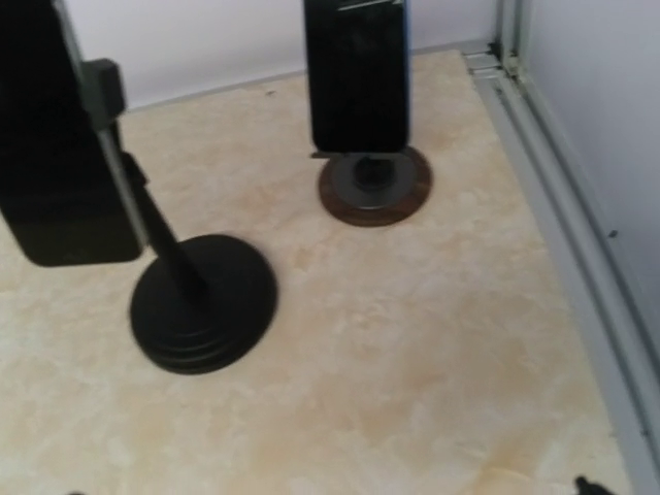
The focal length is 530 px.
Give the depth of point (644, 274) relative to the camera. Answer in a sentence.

Point (644, 274) has a depth from the camera of 35.7 cm.

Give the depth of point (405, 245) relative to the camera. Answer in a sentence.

Point (405, 245) has a depth from the camera of 38.8 cm.

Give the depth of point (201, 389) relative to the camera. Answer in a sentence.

Point (201, 389) has a depth from the camera of 34.4 cm.

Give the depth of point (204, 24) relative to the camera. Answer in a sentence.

Point (204, 24) has a depth from the camera of 51.3 cm.

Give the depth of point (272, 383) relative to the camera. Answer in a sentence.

Point (272, 383) has a depth from the camera of 33.9 cm.

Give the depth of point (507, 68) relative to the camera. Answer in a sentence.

Point (507, 68) has a depth from the camera of 52.8 cm.

